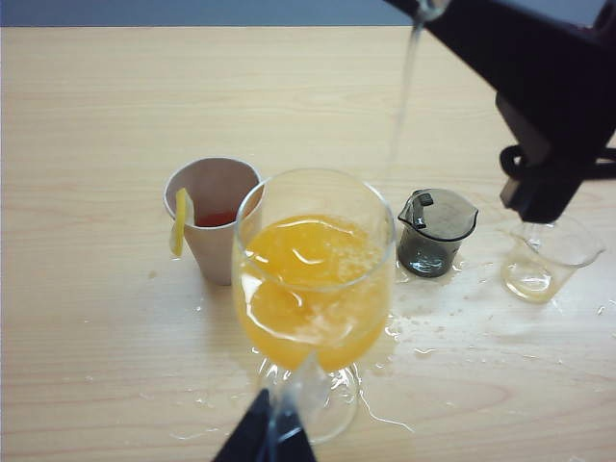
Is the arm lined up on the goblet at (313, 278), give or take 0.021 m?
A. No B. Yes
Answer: A. No
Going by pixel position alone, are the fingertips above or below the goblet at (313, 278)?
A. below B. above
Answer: A. below
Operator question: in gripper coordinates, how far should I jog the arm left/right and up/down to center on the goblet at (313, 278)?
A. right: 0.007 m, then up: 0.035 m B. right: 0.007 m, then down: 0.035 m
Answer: B. right: 0.007 m, then down: 0.035 m
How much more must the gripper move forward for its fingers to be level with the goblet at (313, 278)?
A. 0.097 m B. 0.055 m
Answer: A. 0.097 m
